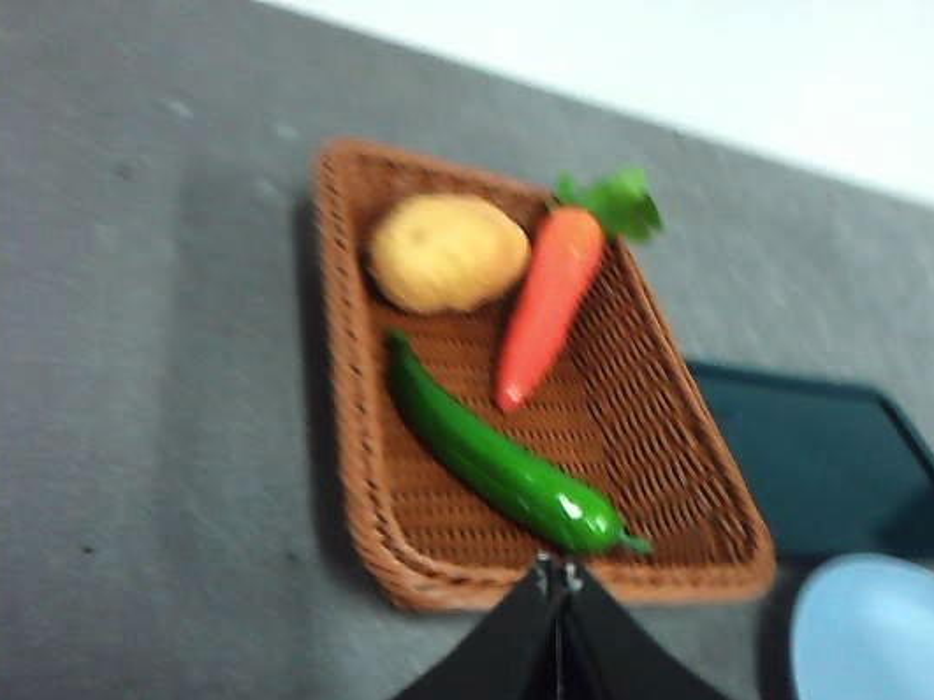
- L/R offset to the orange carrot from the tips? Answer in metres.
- Looks like 0.007 meters left.
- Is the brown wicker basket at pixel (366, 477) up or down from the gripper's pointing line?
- Go down.
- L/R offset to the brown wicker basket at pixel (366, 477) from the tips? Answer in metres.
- Looks like 0.071 meters left.
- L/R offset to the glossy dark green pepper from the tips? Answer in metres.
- Looks like 0.028 meters left.
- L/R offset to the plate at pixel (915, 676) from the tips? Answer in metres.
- Looks like 0.199 meters right.
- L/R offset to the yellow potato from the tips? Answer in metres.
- Looks like 0.057 meters left.
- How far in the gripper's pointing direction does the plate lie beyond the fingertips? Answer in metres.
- The plate: 0.255 meters.
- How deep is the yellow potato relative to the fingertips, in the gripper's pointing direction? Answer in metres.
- About 0.310 meters.
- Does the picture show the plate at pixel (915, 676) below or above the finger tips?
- The plate at pixel (915, 676) appears below the finger tips in the picture.
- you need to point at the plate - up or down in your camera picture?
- It's down.
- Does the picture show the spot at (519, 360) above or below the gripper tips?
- The spot at (519, 360) appears above the gripper tips in the picture.
